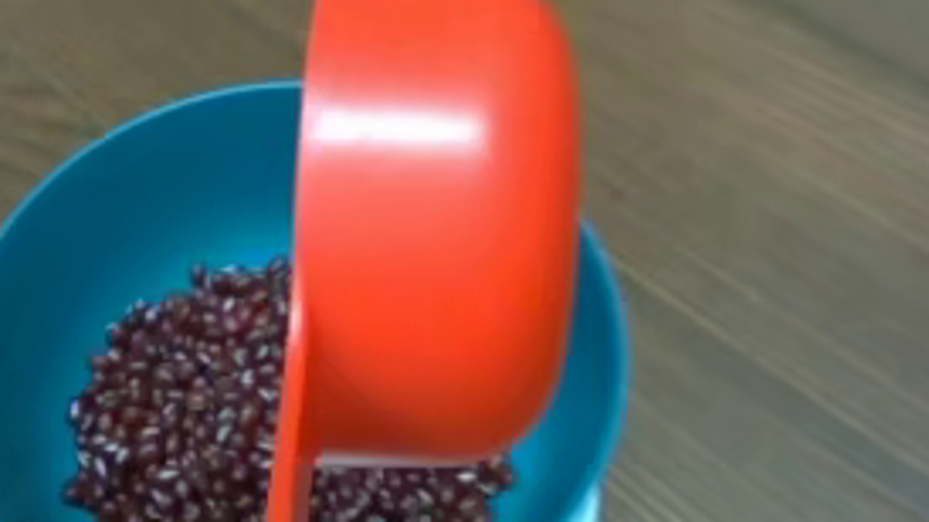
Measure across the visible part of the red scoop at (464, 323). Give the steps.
True size ≈ 3.0 cm
Endpoints: (293, 308), (567, 332)
Size in pixels = √((567 − 293)² + (332 − 308)²) = 275 px
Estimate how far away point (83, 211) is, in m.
0.315
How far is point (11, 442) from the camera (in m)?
0.290
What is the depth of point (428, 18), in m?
0.116
